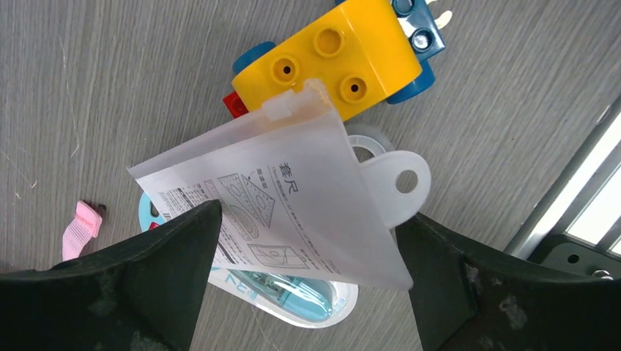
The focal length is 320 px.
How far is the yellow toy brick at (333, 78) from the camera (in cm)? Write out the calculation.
Real size ≈ 3.1 cm
Edges: (302, 30), (356, 113)
Apparent size = √((356 - 302)² + (113 - 30)²) = 99 px
Distance = focal length × real size / apparent size = 320 × 3.1 / 99 = 10.0 cm
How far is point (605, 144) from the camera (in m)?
0.179
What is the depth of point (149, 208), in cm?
22.3
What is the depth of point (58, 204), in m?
0.233
